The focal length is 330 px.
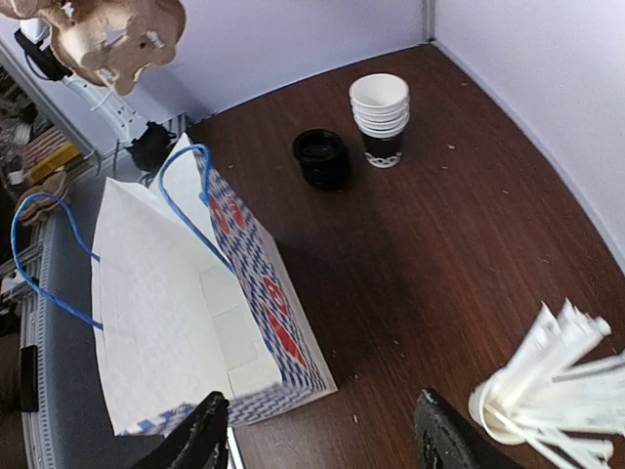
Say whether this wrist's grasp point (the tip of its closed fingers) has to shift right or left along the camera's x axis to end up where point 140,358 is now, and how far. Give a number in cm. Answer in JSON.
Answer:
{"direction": "left", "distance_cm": 17.1}

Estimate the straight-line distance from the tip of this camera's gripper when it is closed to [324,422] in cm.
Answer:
39.0

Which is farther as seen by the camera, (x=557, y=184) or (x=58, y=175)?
(x=58, y=175)

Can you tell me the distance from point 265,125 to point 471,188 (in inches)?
17.96

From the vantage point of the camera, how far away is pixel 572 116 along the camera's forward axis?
455 millimetres

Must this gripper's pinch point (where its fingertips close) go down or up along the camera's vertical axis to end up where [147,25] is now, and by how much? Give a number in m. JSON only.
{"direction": "up", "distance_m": 0.204}

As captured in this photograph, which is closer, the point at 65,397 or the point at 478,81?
the point at 65,397

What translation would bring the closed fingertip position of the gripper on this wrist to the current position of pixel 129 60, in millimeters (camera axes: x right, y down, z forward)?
(-142, -183, 105)

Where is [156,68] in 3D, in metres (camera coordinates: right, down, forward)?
(-0.373, -0.380, 0.645)

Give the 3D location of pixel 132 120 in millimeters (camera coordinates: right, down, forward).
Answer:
(-351, -211, 537)

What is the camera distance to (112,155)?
794 millimetres

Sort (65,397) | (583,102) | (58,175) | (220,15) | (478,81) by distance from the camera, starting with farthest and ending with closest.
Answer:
(58,175) → (478,81) → (220,15) → (65,397) → (583,102)

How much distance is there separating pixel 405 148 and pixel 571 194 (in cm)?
34.4

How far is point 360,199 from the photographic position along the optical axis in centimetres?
57.7

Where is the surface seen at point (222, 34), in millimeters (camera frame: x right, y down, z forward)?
(-216, -449, 641)

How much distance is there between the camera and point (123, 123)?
0.524 metres

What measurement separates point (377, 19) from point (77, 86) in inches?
28.07

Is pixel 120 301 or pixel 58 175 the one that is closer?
pixel 120 301

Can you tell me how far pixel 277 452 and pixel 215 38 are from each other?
0.815m

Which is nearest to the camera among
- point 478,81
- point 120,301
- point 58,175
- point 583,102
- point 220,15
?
point 120,301

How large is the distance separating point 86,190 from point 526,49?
1106 millimetres

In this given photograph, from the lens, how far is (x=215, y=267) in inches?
22.05

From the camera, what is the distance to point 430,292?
1.568ft

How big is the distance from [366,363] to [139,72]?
0.444m

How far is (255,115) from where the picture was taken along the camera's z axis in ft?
2.429

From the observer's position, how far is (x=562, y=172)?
20.63 inches

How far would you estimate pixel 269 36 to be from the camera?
0.686 metres
